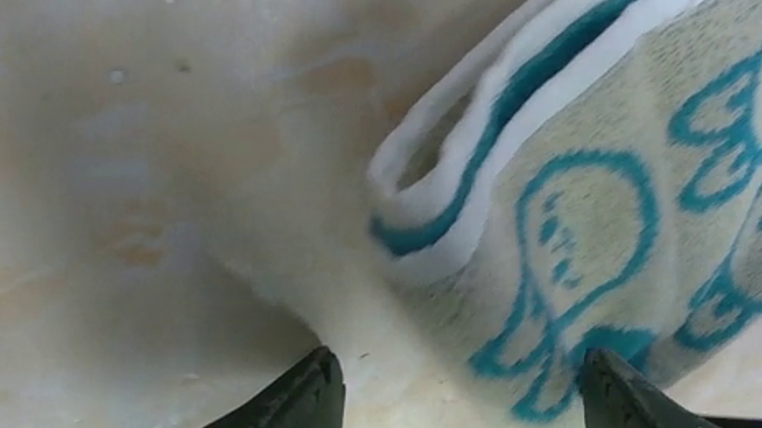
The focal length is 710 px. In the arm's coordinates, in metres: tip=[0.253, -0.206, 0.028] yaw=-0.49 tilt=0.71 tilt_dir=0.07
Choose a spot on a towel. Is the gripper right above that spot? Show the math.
Towel: at (748, 74)
Going straight down, the gripper lands at: (438, 346)
Offset right in the picture ~ 0.076 m
Offset up in the picture ~ 0.052 m
Picture right, in the arm's axes = (cos(yaw), sin(yaw)) = (cos(-0.49), sin(-0.49)) = (0.882, -0.471)
Picture up, in the arm's axes = (-sin(yaw), cos(yaw)) = (0.471, 0.882)
Move = offset right * picture right + offset up * picture up = 0.076 * (0.882, -0.471) + 0.052 * (0.471, 0.882) = (0.092, 0.010) m
Target = tip + move = (0.253, -0.206) + (0.092, 0.010) = (0.345, -0.196) m
Distance to move = sqrt(0.092**2 + 0.010**2) = 0.093 m
Lined up (within 0.02 m)? 0.093 >= 0.02, so no
